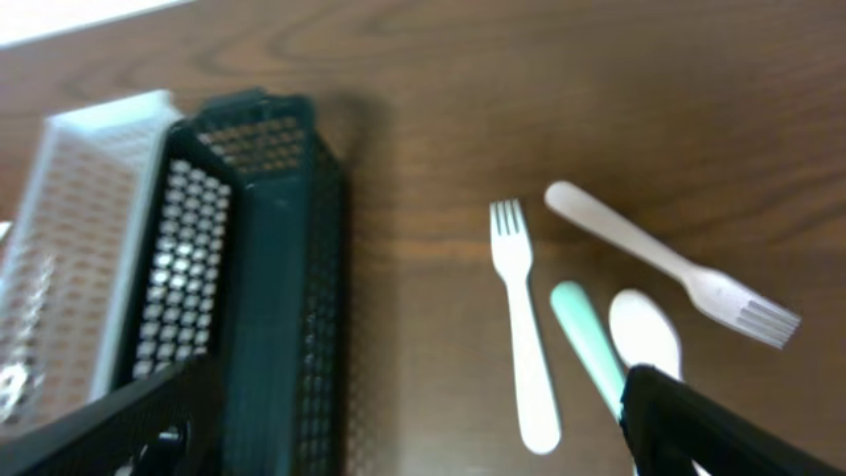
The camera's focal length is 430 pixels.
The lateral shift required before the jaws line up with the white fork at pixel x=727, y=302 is 7.3 in right.
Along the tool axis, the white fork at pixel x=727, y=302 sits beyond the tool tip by 5.7 in.
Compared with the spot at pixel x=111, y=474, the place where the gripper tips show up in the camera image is higher.
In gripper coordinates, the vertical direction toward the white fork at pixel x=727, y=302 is down.
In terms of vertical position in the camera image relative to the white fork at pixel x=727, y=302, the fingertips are further down.
